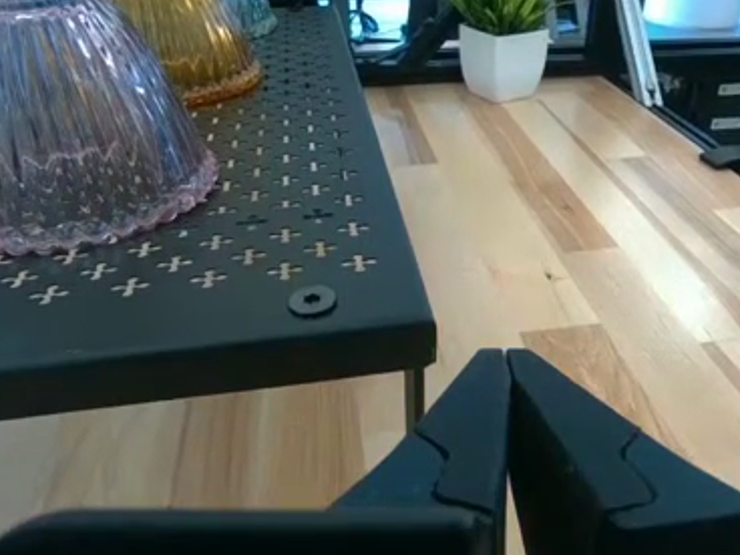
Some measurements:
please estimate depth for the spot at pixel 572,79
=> 79.9 cm
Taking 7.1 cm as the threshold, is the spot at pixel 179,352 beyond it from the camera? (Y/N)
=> Y
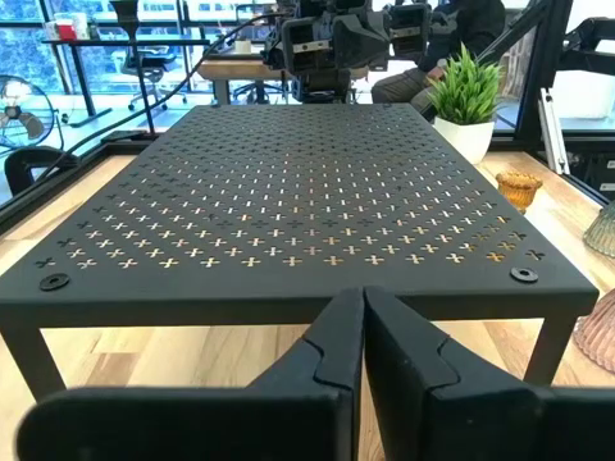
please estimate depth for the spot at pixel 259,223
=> 20.4 cm
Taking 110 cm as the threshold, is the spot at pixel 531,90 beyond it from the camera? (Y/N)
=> N
